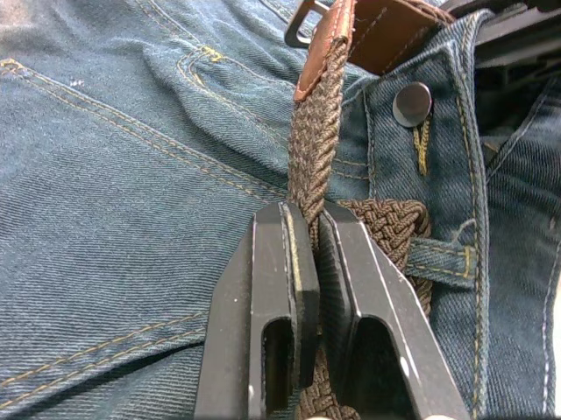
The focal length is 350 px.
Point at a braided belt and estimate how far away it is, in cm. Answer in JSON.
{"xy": [315, 131], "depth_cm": 9.1}
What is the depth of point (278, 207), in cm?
8.3
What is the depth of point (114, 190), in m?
0.145
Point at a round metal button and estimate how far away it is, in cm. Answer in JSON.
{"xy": [412, 104], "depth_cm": 12.8}
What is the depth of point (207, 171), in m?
0.156
